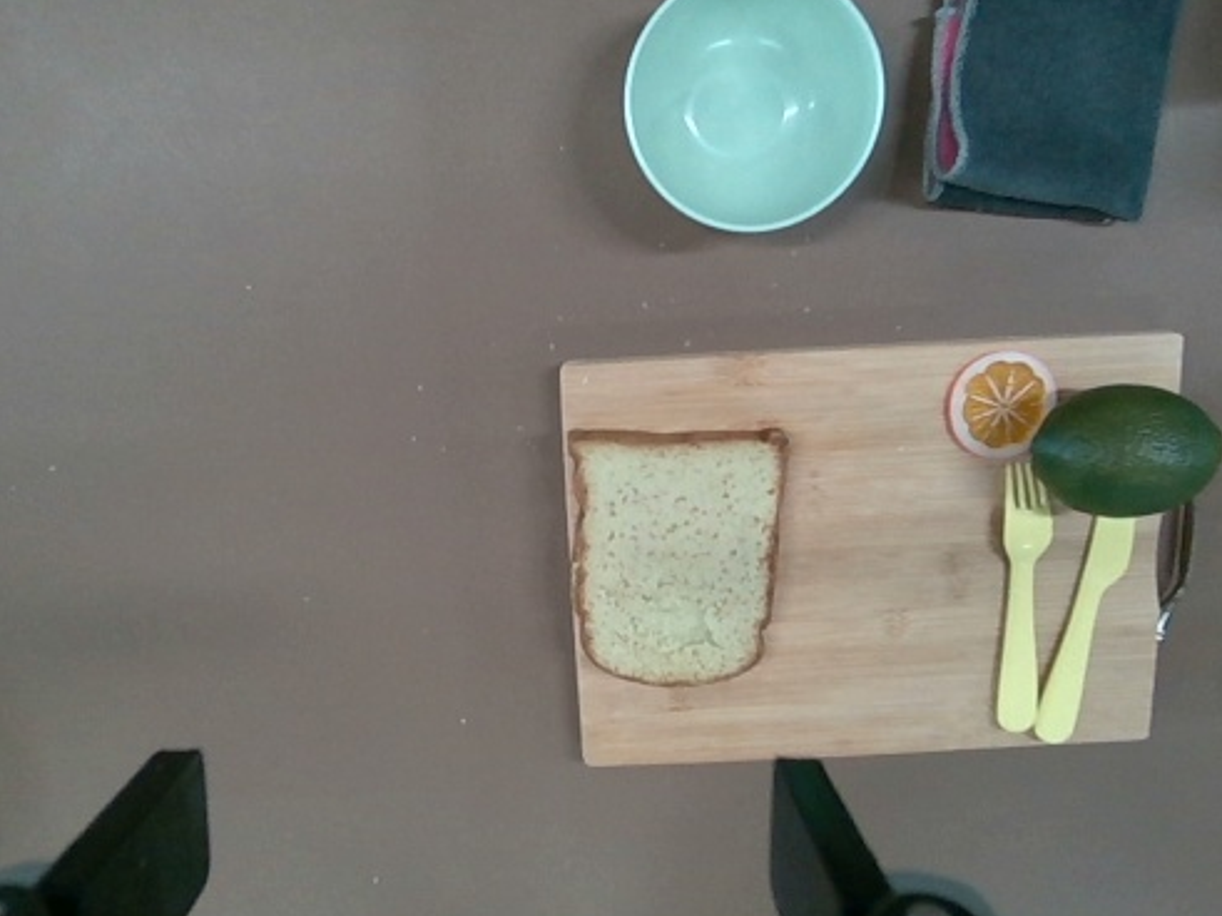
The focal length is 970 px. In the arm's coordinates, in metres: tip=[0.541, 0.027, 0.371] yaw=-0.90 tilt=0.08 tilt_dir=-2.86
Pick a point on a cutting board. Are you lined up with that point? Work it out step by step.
Cutting board: at (879, 663)
Going straight down, the gripper lands at: (556, 407)
Offset right in the image ≈ 0.183 m
Offset up in the image ≈ -0.147 m
Image right, in the arm's axes = (cos(yaw), sin(yaw)) = (cos(-0.90), sin(-0.90)) = (0.622, -0.783)
Image up, in the arm's axes = (-sin(yaw), cos(yaw)) = (0.783, 0.622)
Move = offset right * image right + offset up * image up = 0.183 * (0.622, -0.783) + (-0.147) * (0.783, 0.622) = (-0.001, -0.235) m
Target = tip + move = (0.541, 0.027) + (-0.001, -0.235) = (0.540, -0.208) m
Distance to move = sqrt((-0.001)^2 + (-0.235)^2) = 0.235 m
Lined up (within 0.02 m)? 0.235 >= 0.02, so no
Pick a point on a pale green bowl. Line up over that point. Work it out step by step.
Pale green bowl: at (757, 88)
Going straight down, the gripper lands at: (556, 407)
Offset right in the image ≈ 0.103 m
Offset up in the image ≈ 0.165 m
Image right, in the arm's axes = (cos(yaw), sin(yaw)) = (cos(-0.90), sin(-0.90)) = (0.622, -0.783)
Image up, in the arm's axes = (-sin(yaw), cos(yaw)) = (0.783, 0.622)
Move = offset right * image right + offset up * image up = 0.103 * (0.622, -0.783) + 0.165 * (0.783, 0.622) = (0.193, 0.022) m
Target = tip + move = (0.541, 0.027) + (0.193, 0.022) = (0.734, 0.049) m
Distance to move = sqrt(0.193^2 + 0.022^2) = 0.194 m
Lined up already (within 0.02 m)? 0.194 >= 0.02, so no
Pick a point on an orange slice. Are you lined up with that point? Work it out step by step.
Orange slice: at (1006, 389)
Going straight down, the gripper lands at: (556, 407)
Offset right in the image ≈ 0.239 m
Offset up in the image ≈ 0.012 m
Image right, in the arm's axes = (cos(yaw), sin(yaw)) = (cos(-0.90), sin(-0.90)) = (0.622, -0.783)
Image up, in the arm's axes = (-sin(yaw), cos(yaw)) = (0.783, 0.622)
Move = offset right * image right + offset up * image up = 0.239 * (0.622, -0.783) + 0.012 * (0.783, 0.622) = (0.158, -0.180) m
Target = tip + move = (0.541, 0.027) + (0.158, -0.180) = (0.699, -0.153) m
Distance to move = sqrt(0.158^2 + (-0.180)^2) = 0.240 m
Lined up (within 0.02 m)? 0.240 >= 0.02, so no
